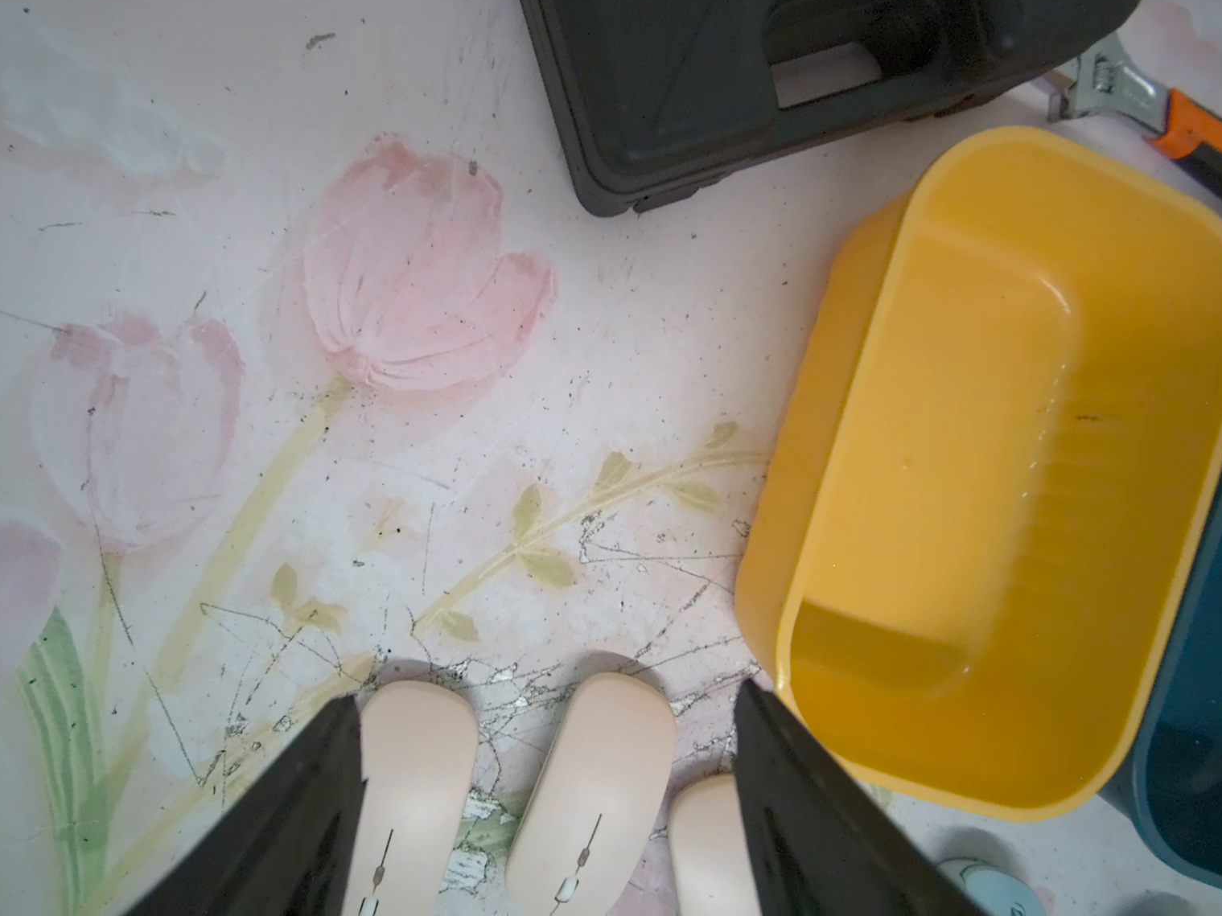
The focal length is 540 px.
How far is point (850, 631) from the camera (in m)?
0.274
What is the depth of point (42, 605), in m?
0.235
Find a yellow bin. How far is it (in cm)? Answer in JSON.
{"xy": [1031, 355], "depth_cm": 27.5}
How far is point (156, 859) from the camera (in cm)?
24.4
